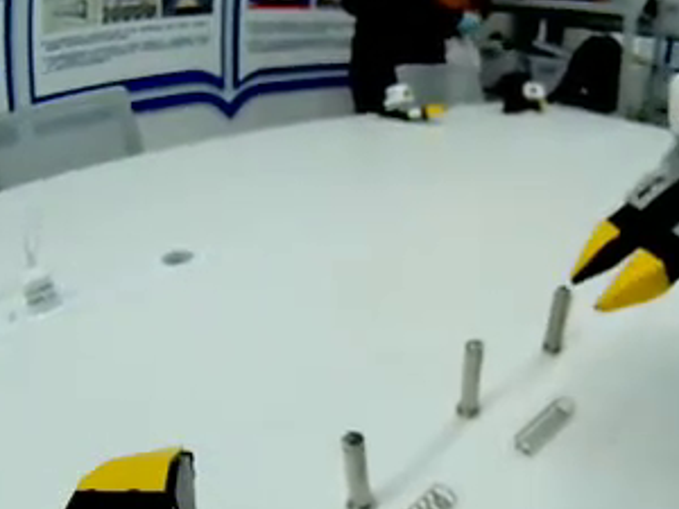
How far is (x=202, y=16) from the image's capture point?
2049 mm

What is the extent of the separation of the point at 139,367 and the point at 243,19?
224.0 cm

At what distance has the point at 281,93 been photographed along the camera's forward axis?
2.50m

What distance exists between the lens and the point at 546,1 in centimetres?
199.4

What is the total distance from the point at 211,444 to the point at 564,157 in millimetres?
914

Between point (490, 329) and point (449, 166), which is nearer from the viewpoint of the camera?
point (490, 329)

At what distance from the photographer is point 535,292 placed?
1.443ft

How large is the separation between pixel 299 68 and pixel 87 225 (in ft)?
6.93

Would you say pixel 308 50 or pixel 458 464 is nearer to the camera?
pixel 458 464

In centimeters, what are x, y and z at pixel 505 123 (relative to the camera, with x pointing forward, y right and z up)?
(128.3, 47.0, 38.0)

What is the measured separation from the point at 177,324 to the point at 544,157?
81.6 cm

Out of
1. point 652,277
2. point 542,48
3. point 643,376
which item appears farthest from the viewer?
point 542,48

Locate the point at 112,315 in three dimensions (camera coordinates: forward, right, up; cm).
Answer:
(43.0, -22.5, -6.0)

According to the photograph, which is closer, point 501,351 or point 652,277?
point 652,277

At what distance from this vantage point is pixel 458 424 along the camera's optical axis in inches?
11.76

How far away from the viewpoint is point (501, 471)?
25.7 cm

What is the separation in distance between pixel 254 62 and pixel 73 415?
7.577 ft

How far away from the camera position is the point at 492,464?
0.866ft

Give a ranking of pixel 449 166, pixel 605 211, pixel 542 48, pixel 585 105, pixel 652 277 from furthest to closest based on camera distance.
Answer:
pixel 542 48
pixel 585 105
pixel 449 166
pixel 605 211
pixel 652 277

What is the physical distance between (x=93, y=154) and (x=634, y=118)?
7.475 ft

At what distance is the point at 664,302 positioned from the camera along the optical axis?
40.4 centimetres

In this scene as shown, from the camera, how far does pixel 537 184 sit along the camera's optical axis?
75.3 centimetres

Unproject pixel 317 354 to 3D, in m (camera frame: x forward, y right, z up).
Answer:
(0.379, -0.019, -0.079)
